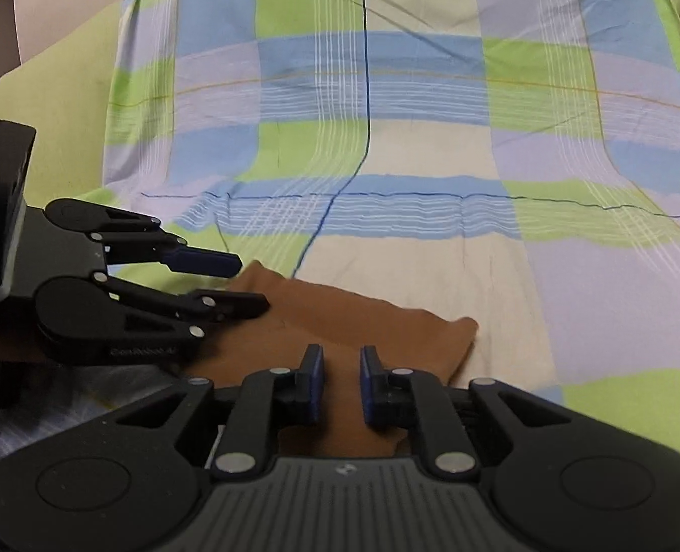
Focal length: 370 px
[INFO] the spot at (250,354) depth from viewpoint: 16.6 centimetres
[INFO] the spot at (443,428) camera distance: 6.8 centimetres
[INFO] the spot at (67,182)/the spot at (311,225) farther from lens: The spot at (67,182)
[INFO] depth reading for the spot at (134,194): 49.1 centimetres
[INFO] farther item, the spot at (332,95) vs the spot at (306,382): The spot at (332,95)
